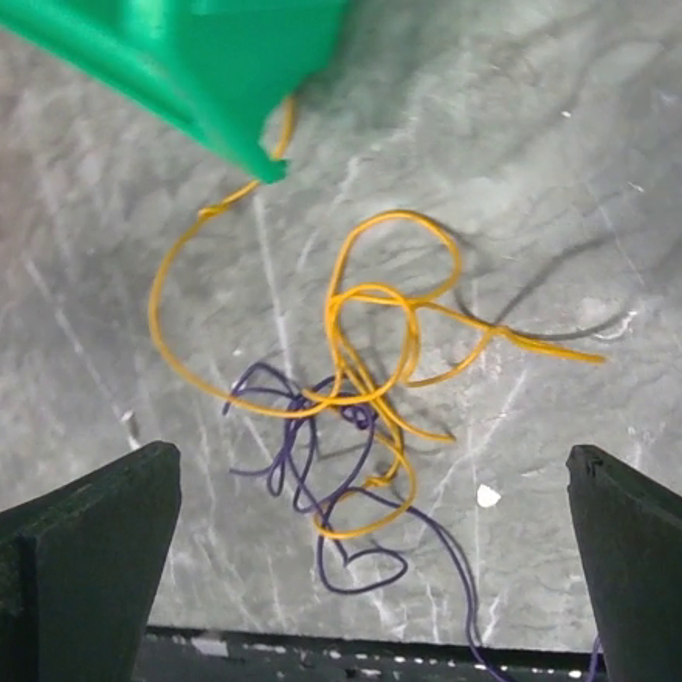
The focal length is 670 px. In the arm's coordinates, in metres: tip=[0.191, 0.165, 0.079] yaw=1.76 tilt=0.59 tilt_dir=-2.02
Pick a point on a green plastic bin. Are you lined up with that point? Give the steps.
Green plastic bin: at (179, 53)
Spot straight below the gripper: (490, 324)
Gap right in the image ≈ -0.036 m
Gap up in the image ≈ 0.080 m
Image right, in the arm's axes = (cos(yaw), sin(yaw)) = (cos(1.76), sin(1.76)) = (-0.188, 0.982)
Image up, in the arm's axes = (-sin(yaw), cos(yaw)) = (-0.982, -0.188)
Move = gap right · image right + gap up · image up = -0.036 · (-0.188, 0.982) + 0.080 · (-0.982, -0.188) = (-0.072, -0.050) m
New position = tip + move = (0.191, 0.165) + (-0.072, -0.050) = (0.119, 0.115) m
Length of the move = √((-0.072)² + (-0.050)²) = 0.088 m
Lined up (within 0.02 m)? 0.088 ≥ 0.02, so no
